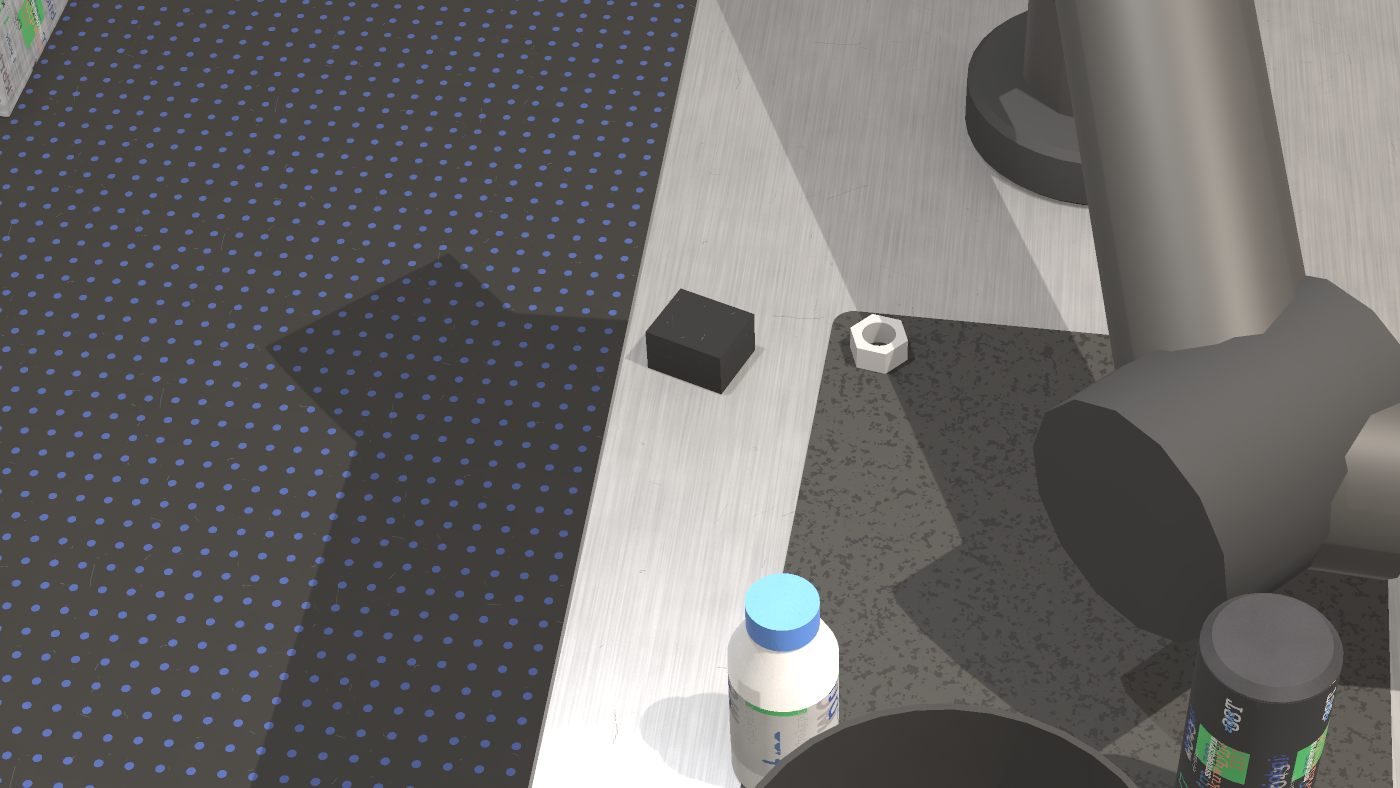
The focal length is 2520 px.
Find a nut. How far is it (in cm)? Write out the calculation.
Location: (878, 333)
Edge pixels: (850, 344), (907, 344)
Size in pixels = 907 − 850 = 57 px
Real size ≈ 2.8 cm
Depth = focal length × real size ÷ size in pixels = 2520 × 2.8 ÷ 57 = 123.8 cm
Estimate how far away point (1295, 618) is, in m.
0.95
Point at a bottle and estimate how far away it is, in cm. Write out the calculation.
Location: (779, 675)
Edge pixels: (728, 681), (838, 678)
Size in pixels = √((838 − 728)² + (681 − 678)²) = 110 px
Real size ≈ 4.5 cm
Depth = focal length × real size ÷ size in pixels = 2520 × 4.5 ÷ 110 = 103.1 cm
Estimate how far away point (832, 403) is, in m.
1.23
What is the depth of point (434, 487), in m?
2.25
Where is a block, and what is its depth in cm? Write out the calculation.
Location: (700, 341)
Edge pixels: (652, 323), (748, 358)
Size in pixels = √((748 − 652)² + (358 − 323)²) = 102 px
Real size ≈ 5.1 cm
Depth = focal length × real size ÷ size in pixels = 2520 × 5.1 ÷ 102 = 126.0 cm
